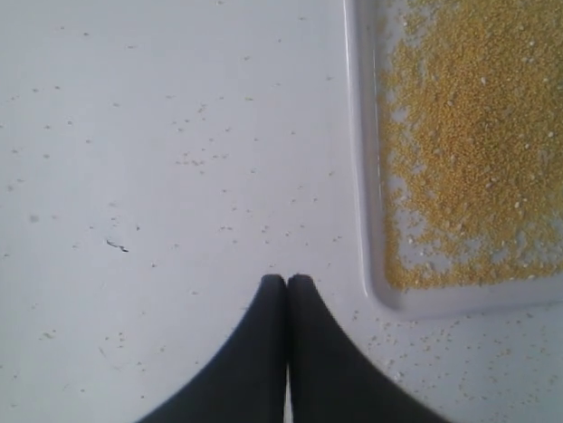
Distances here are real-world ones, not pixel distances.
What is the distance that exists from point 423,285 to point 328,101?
5.28 inches

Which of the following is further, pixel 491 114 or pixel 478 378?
pixel 478 378

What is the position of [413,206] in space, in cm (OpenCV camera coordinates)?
(8.3, -0.3, 28.1)

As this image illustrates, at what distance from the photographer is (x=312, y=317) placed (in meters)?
0.094

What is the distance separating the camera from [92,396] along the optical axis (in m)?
0.294

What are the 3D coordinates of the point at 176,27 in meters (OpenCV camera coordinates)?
(-0.059, -0.103, 0.246)

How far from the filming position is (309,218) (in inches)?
11.00

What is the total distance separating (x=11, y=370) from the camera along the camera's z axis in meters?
0.285

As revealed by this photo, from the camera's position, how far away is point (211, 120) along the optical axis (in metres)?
0.260

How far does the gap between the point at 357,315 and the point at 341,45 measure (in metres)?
0.170

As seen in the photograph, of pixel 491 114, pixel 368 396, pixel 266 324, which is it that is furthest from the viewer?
pixel 491 114

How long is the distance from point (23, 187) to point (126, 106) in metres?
0.076

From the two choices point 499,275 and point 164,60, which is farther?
point 499,275

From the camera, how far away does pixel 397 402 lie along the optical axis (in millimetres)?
66

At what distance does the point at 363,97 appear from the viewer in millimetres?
257

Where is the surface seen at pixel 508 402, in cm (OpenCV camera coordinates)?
(15.9, 13.3, 32.3)

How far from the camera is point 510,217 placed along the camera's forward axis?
0.286 m

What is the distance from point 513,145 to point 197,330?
0.746 ft

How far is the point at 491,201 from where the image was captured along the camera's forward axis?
0.282m

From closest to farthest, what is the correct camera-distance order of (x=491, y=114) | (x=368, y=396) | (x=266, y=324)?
(x=368, y=396)
(x=266, y=324)
(x=491, y=114)

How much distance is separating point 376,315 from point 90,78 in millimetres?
228

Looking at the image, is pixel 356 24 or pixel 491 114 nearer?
pixel 356 24

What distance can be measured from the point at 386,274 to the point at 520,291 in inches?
3.60
